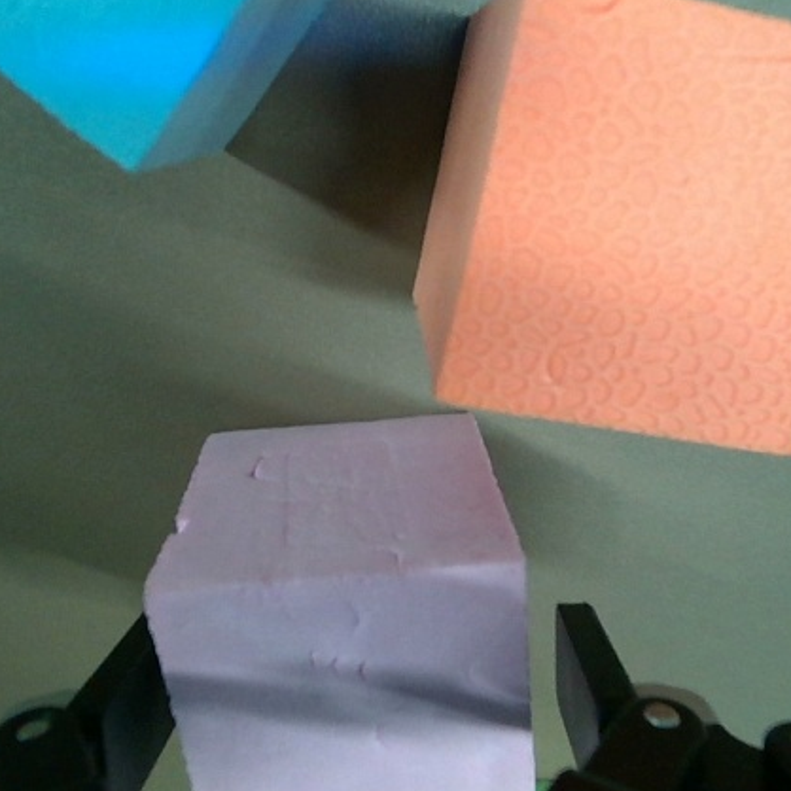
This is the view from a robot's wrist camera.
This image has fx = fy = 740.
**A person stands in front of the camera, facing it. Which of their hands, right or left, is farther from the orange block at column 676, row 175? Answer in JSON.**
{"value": "right"}

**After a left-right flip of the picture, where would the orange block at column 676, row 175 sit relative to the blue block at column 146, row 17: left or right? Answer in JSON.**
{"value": "left"}

